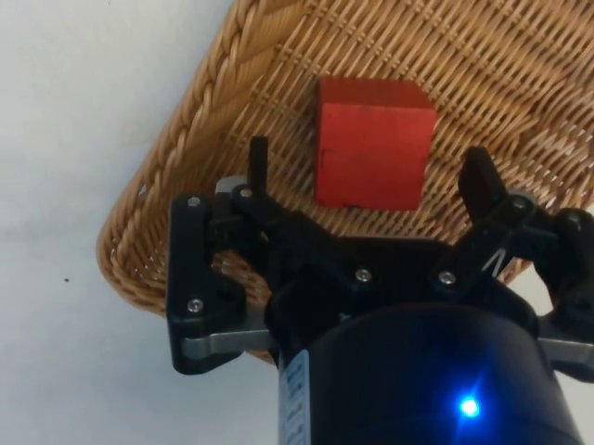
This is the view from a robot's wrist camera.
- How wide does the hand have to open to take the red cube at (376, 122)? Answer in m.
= 0.048
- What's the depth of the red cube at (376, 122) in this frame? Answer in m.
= 0.239
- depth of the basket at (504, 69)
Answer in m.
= 0.283
